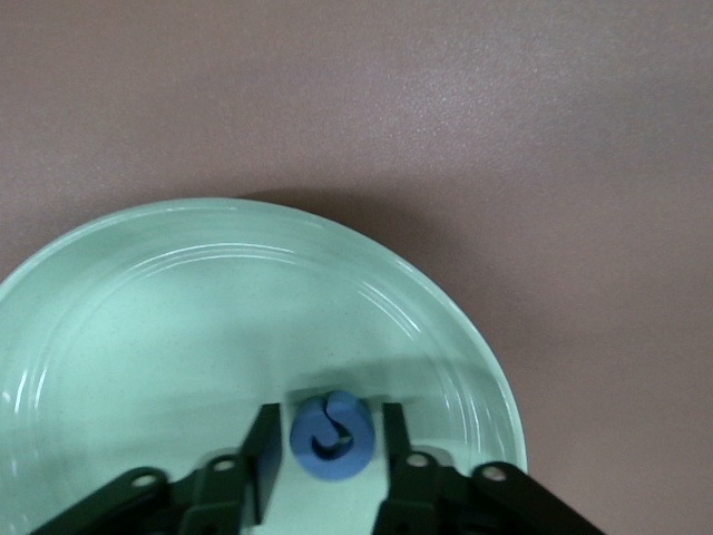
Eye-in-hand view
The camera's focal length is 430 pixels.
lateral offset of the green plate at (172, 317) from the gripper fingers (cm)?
Around 5.7 cm to the left.

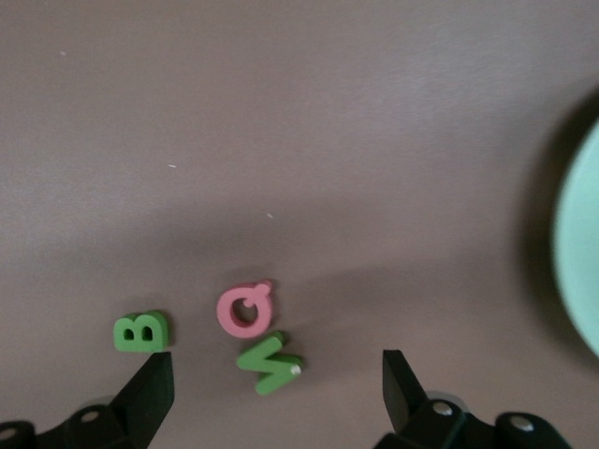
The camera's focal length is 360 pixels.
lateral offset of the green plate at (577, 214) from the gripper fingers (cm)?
Around 16.2 cm to the right.

